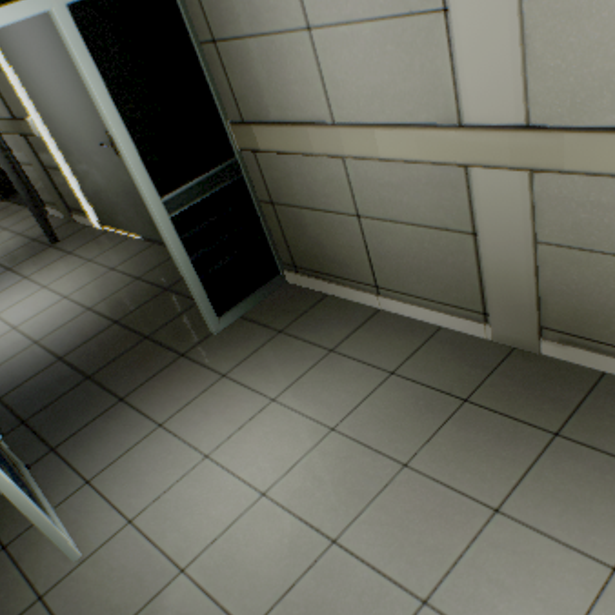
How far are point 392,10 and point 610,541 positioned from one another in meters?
2.34

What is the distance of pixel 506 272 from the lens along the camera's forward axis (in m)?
2.88

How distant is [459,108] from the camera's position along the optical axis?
2.64m

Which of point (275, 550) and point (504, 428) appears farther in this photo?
point (504, 428)

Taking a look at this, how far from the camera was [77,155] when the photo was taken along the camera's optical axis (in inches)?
242

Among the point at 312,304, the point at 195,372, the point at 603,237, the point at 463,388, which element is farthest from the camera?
the point at 312,304

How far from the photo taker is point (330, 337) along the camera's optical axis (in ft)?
12.3

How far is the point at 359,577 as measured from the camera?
221cm

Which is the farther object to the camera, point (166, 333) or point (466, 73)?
point (166, 333)

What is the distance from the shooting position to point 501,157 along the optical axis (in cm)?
255

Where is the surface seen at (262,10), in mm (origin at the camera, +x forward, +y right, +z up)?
(3227, -201, 1456)

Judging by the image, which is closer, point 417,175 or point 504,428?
point 504,428

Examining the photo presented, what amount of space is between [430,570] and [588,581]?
586mm

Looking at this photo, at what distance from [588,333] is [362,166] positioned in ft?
4.84

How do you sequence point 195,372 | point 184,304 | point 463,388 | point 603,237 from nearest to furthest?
point 603,237 → point 463,388 → point 195,372 → point 184,304

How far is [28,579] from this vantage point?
2.77 m

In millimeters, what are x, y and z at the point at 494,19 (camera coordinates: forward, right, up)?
(2306, 709, 1052)

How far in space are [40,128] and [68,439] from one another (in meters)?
3.90

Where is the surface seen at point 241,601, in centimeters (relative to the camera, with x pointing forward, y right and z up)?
(230, -27, -123)

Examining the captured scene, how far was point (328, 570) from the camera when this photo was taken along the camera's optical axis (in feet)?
7.50

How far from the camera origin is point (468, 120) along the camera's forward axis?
8.57ft

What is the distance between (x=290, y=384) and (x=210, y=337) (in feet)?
3.18

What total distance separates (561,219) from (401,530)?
1.52 metres
